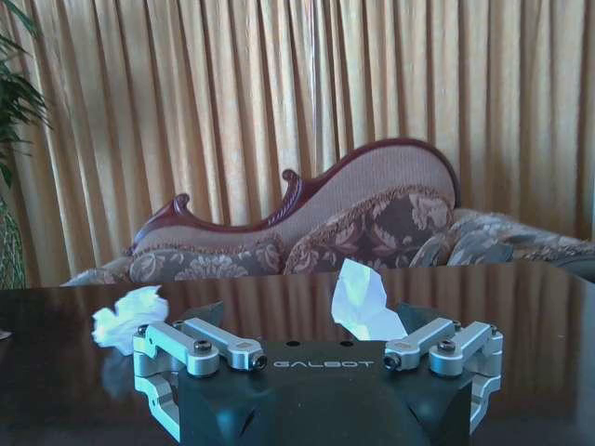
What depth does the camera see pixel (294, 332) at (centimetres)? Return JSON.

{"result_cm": 42.0}

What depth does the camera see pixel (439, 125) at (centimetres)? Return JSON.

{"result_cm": 224.2}

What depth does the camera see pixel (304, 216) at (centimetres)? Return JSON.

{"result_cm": 178.1}

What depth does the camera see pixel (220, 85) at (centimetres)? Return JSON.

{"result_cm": 225.6}

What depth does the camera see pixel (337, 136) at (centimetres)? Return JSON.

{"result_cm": 226.9}

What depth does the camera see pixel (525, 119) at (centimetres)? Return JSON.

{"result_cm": 218.3}

